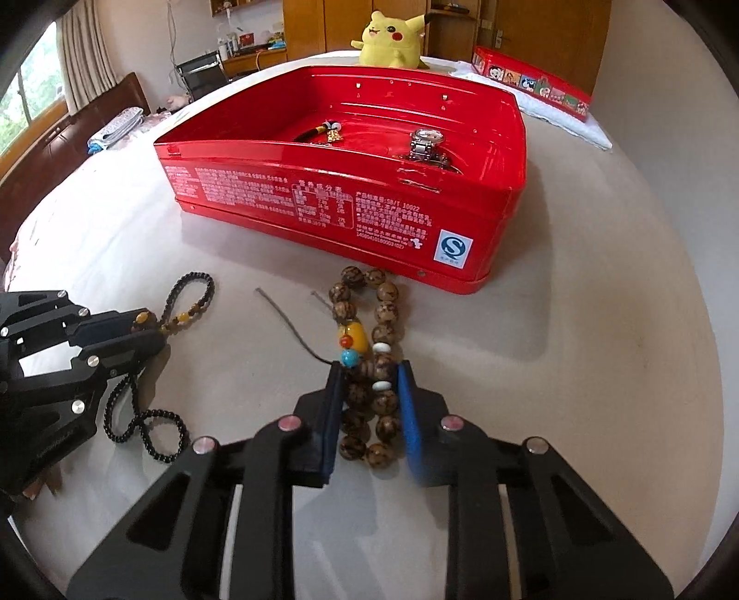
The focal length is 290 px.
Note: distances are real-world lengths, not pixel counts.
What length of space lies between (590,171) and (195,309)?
0.441 metres

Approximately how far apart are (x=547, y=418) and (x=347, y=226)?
137 millimetres

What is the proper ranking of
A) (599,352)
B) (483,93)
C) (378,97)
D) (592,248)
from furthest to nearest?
(378,97)
(483,93)
(592,248)
(599,352)

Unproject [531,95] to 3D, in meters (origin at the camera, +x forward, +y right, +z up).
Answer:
(0.373, 0.313, 0.404)

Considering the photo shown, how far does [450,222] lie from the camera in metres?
0.112

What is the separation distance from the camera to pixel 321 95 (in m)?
0.278

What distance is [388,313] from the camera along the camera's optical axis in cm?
12.9

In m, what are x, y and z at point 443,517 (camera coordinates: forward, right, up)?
(0.087, 0.029, -0.087)

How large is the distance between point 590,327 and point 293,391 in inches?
6.71

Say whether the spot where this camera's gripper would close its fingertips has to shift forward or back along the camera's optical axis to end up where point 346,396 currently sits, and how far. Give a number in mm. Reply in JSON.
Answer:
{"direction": "back", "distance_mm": 22}

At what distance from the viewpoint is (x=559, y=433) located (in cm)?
10.3

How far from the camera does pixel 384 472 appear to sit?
0.099 metres

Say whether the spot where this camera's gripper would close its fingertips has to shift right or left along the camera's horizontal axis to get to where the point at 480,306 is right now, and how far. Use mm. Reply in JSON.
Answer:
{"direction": "right", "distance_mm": 56}

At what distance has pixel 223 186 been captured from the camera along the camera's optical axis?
0.481 ft

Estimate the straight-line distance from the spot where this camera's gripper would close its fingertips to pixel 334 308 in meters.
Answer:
0.039

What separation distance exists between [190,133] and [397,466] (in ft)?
0.887

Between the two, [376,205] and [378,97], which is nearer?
[376,205]

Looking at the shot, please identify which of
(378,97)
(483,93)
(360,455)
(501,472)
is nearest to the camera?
(501,472)

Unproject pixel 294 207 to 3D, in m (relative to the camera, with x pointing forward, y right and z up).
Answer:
(0.140, -0.040, 0.050)

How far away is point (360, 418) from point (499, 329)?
3.21 inches

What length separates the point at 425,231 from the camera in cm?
12.1

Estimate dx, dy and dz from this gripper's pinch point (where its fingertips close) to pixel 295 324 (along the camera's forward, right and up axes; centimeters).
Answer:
(0.6, -3.8, 2.6)

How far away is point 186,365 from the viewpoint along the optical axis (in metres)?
0.121

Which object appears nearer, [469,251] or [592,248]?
[469,251]

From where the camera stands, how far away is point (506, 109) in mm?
203

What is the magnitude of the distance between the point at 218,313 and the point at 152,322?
44 mm

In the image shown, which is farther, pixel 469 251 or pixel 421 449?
pixel 469 251
